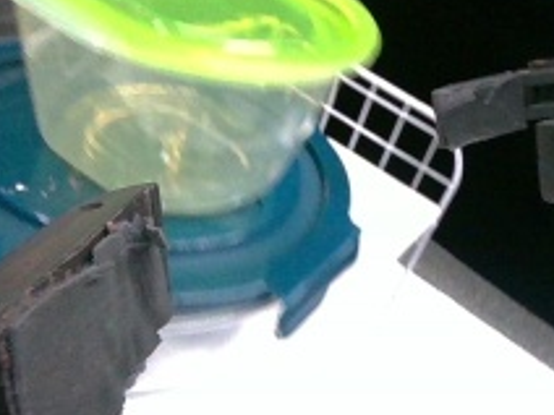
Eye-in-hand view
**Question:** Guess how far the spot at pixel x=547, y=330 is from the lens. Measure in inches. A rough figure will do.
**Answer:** Around 53 in.

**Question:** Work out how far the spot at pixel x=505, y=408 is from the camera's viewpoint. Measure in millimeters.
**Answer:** Depth: 494 mm.

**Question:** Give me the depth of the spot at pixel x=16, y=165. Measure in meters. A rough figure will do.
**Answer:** I'd estimate 0.18 m.

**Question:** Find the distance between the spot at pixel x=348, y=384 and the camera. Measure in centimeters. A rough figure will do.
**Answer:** 48 cm from the camera.

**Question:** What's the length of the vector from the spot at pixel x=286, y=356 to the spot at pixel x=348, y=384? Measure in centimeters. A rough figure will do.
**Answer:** ~6 cm

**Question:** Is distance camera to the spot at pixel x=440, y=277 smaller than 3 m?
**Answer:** Yes

